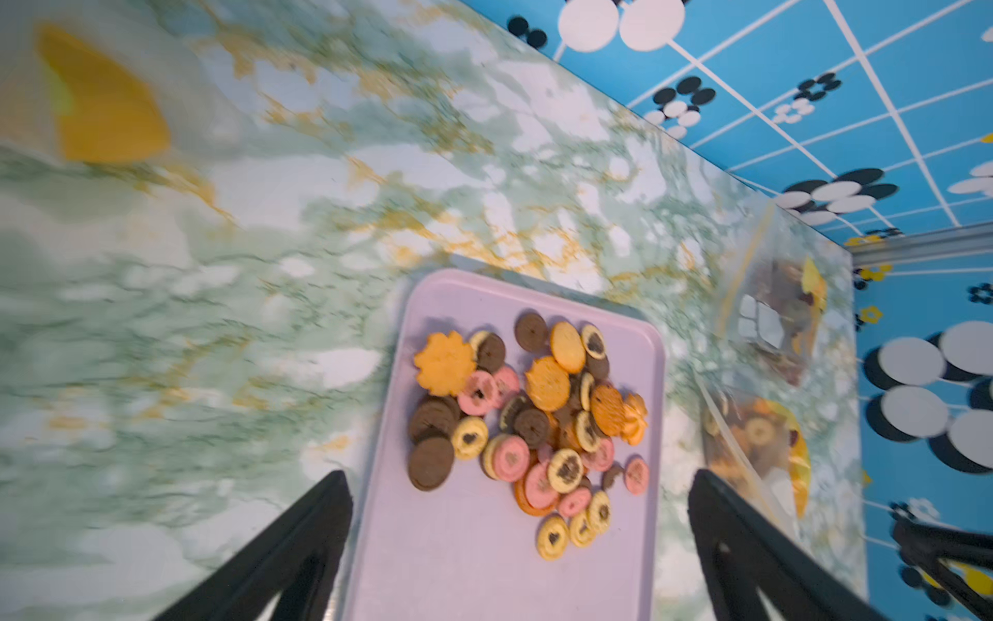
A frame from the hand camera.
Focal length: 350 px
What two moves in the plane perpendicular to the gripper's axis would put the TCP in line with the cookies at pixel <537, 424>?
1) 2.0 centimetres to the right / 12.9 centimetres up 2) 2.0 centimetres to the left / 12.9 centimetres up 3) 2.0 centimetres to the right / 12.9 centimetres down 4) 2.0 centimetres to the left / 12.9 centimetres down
3)
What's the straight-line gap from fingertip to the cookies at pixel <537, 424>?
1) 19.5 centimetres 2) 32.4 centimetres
1)
